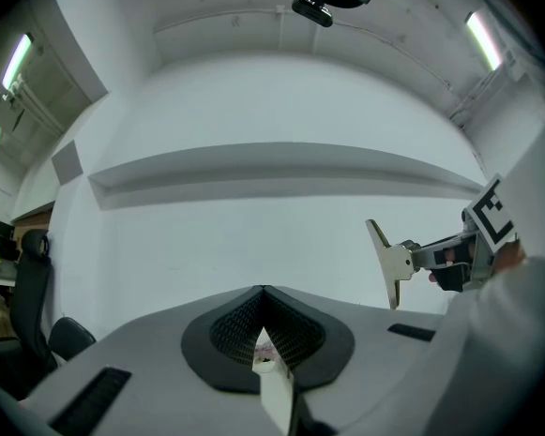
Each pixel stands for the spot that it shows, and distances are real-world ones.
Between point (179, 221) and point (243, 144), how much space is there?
410 millimetres

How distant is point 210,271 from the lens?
486 millimetres

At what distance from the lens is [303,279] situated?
0.508 m

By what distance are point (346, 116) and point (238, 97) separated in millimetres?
557

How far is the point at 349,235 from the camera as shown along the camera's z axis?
571 millimetres

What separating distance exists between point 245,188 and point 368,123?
728 millimetres

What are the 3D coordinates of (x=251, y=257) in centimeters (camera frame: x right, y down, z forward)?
(-7.6, 14.8, 51.6)

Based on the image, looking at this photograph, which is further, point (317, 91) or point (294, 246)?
point (317, 91)

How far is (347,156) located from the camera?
1.893ft

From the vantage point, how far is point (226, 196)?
0.576 metres

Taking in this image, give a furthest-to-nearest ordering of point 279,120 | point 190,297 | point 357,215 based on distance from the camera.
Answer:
point 357,215, point 279,120, point 190,297

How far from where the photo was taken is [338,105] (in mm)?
611

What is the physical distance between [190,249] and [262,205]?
0.339 meters

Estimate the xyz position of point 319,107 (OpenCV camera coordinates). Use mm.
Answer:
(244, -552, 586)

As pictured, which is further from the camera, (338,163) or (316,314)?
(338,163)

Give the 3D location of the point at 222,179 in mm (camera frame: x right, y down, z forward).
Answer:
(-223, -174, 599)

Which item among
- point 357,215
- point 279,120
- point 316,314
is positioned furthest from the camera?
point 357,215

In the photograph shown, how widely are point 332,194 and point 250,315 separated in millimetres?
631

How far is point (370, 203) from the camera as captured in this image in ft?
2.053

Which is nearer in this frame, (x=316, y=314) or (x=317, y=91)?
(x=316, y=314)

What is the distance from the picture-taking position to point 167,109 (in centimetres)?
53.5

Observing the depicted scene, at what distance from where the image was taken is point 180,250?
19.48 inches

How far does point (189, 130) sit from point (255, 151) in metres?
0.304
